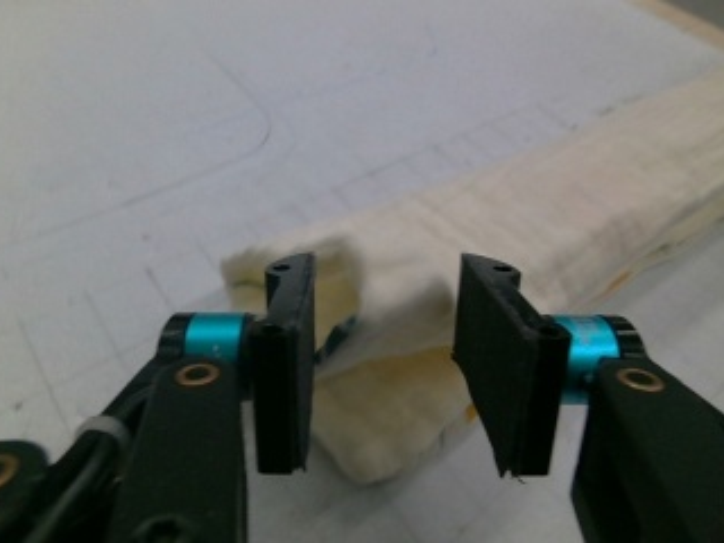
camera-nearest of the spot at pixel x=516, y=123 and the spot at pixel x=211, y=392: the spot at pixel x=211, y=392
depth to the spot at pixel x=37, y=186: 0.173m
the spot at pixel x=401, y=55 camera depth: 0.280m
distance from camera to the spot at pixel x=401, y=161: 0.219m
camera range to the spot at pixel x=69, y=218: 0.166m
range to the spot at pixel x=150, y=48: 0.239m
estimated 3D distance, the spot at pixel x=69, y=218 to the spot at pixel x=401, y=161: 0.135m
